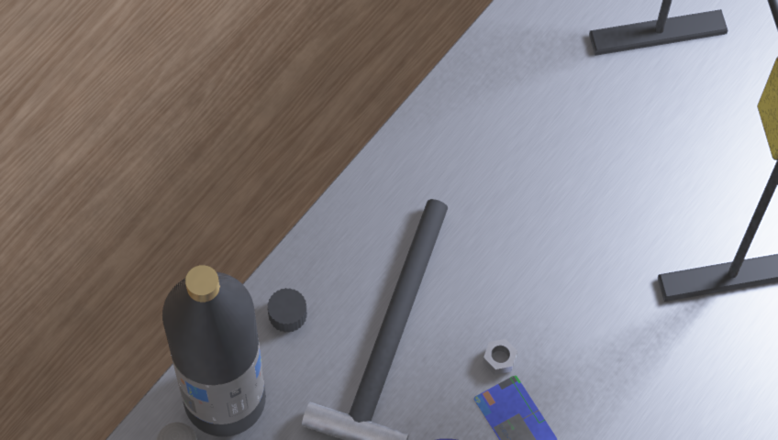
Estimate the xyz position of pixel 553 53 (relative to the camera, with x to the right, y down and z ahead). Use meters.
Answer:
(0.192, -0.195, 2.168)

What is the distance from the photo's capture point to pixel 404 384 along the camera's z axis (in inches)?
78.26

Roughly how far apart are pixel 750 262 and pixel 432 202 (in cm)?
35.6

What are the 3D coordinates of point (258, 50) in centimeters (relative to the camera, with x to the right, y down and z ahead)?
(-21.2, -27.4, 300.8)

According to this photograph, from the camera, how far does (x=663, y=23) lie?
214.8cm

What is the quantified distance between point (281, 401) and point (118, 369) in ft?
2.76

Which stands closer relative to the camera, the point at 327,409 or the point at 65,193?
the point at 327,409

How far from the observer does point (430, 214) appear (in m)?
2.05

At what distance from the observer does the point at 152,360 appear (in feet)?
9.10

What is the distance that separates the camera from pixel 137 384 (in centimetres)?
275.6

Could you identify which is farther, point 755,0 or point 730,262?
point 755,0

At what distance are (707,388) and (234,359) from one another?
1.759ft

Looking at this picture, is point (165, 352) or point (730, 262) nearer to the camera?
point (730, 262)

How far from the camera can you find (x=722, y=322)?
202.4 centimetres

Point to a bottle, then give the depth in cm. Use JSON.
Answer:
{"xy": [216, 351], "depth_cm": 174.8}

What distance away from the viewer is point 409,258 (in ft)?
6.65

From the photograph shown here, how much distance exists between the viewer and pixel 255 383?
6.170ft

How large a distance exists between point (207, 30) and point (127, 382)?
0.62 metres
